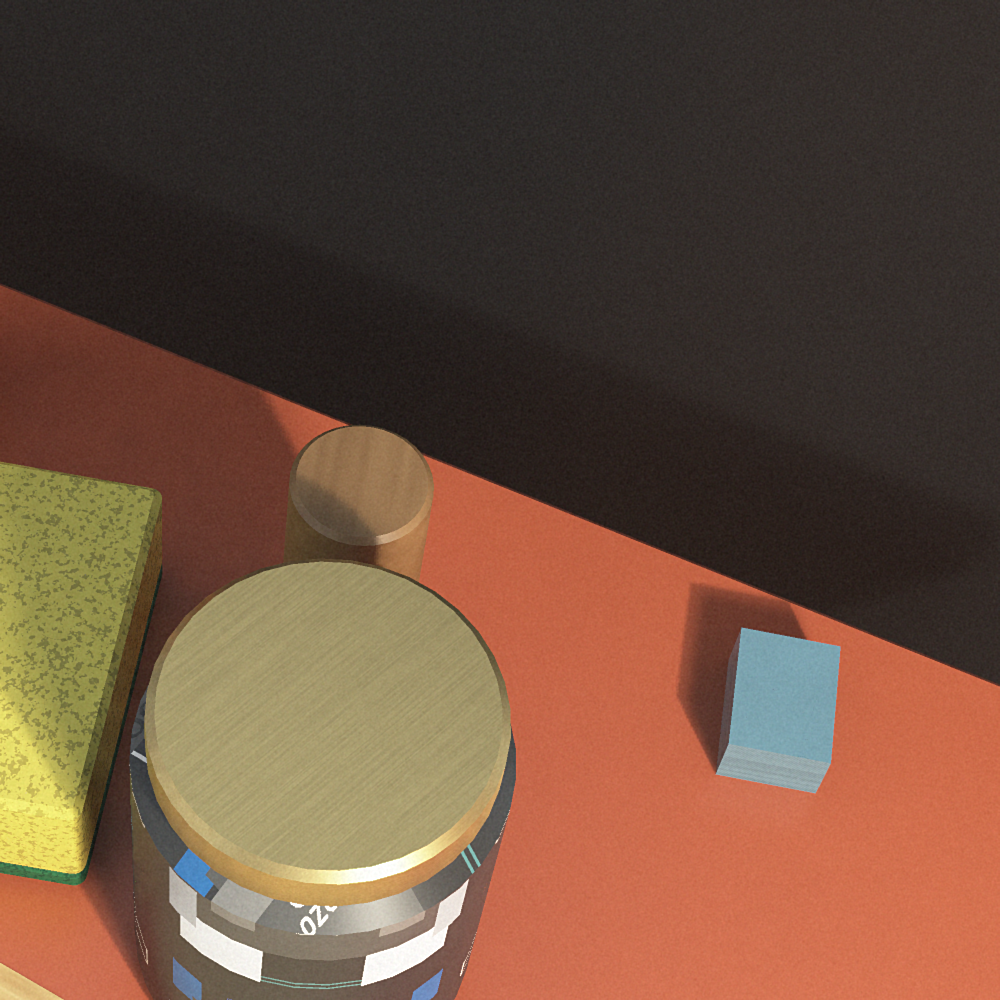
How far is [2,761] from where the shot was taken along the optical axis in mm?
562

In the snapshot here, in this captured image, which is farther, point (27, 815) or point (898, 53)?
point (898, 53)

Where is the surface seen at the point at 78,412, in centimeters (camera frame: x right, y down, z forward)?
(-11.8, -2.4, 66.6)

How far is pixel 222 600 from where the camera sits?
1.652ft

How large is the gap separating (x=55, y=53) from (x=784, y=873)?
44.9 cm

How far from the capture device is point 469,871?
1.632 feet

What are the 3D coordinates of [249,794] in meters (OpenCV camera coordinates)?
(-0.050, 0.059, 0.480)

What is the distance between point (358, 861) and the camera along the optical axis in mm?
475

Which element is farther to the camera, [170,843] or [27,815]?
[27,815]

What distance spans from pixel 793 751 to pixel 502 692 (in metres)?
0.138

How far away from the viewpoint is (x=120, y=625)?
58.5 centimetres

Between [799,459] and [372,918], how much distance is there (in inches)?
17.86

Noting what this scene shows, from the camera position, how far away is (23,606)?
585 millimetres

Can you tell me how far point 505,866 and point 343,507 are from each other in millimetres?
111

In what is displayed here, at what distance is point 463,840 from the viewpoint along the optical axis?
0.487 m

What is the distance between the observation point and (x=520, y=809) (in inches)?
24.22

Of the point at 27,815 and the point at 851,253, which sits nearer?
the point at 27,815
